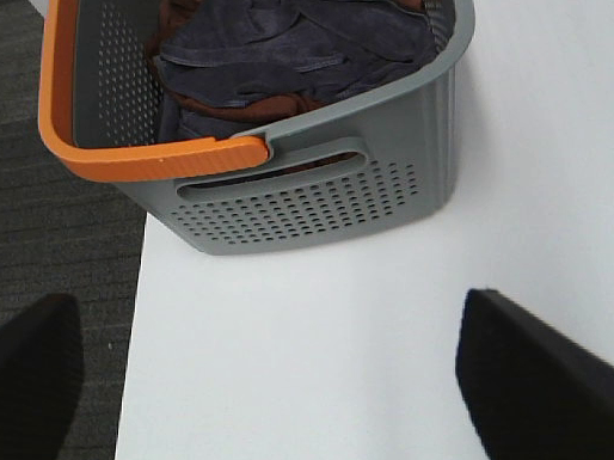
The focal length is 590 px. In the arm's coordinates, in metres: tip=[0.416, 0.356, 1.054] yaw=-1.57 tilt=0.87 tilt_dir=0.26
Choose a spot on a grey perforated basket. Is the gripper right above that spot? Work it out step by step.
Grey perforated basket: pixel (307, 194)
Where the gripper would land: (395, 434)
Offset right in the picture ~ -0.036 m
Offset up in the picture ~ 0.139 m
Picture right, in the arm's axes = (cos(yaw), sin(yaw)) = (cos(-1.57), sin(-1.57)) = (0.001, -1.000)
Picture up, in the arm's axes = (-sin(yaw), cos(yaw)) = (1.000, 0.001)
Move = offset right * picture right + offset up * picture up = -0.036 * (0.001, -1.000) + 0.139 * (1.000, 0.001) = (0.139, 0.036) m
Goal = tip + move = (0.416, 0.356) + (0.139, 0.036) = (0.555, 0.392) m
Distance to move = sqrt(0.139**2 + 0.036**2) = 0.144 m
Lined up (within 0.02 m)? 0.144 >= 0.02, so no
